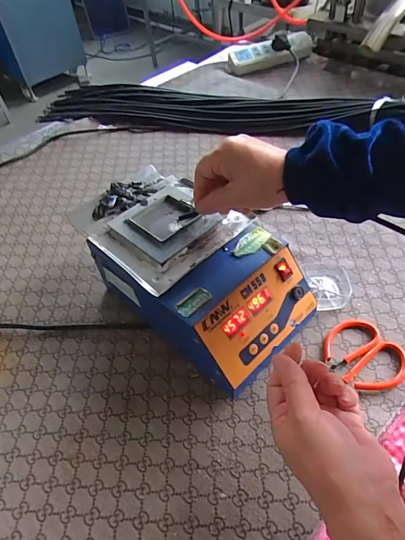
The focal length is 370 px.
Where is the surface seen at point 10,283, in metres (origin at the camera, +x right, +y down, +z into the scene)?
(-0.252, 0.017, 0.482)

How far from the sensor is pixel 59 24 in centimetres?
197.5

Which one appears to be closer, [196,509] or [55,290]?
[196,509]

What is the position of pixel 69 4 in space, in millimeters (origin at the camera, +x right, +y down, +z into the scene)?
(-680, -1354, 1904)

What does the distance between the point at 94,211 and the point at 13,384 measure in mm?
213

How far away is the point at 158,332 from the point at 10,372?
16.7 cm

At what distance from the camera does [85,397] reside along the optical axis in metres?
0.38

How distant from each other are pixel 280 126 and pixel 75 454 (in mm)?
599

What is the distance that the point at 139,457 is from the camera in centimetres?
34.4

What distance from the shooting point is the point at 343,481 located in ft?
0.72

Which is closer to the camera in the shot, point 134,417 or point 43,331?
point 134,417

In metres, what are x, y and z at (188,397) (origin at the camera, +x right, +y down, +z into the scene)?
(-0.014, 0.132, 0.378)

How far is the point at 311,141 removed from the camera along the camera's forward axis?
0.30 meters

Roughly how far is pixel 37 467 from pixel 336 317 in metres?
0.35

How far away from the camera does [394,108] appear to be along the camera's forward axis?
1.985ft

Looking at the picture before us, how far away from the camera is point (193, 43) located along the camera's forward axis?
2.00 m

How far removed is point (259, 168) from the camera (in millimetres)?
314

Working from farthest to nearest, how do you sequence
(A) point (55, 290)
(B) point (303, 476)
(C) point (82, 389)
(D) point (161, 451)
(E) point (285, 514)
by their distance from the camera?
(A) point (55, 290) → (C) point (82, 389) → (D) point (161, 451) → (E) point (285, 514) → (B) point (303, 476)

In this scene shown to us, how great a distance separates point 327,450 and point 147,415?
19.4 cm

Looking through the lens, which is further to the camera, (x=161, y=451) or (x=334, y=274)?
(x=334, y=274)

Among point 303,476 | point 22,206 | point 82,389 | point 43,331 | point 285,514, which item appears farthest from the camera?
point 22,206

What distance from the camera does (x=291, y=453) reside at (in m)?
0.25

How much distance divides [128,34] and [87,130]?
5.393 ft
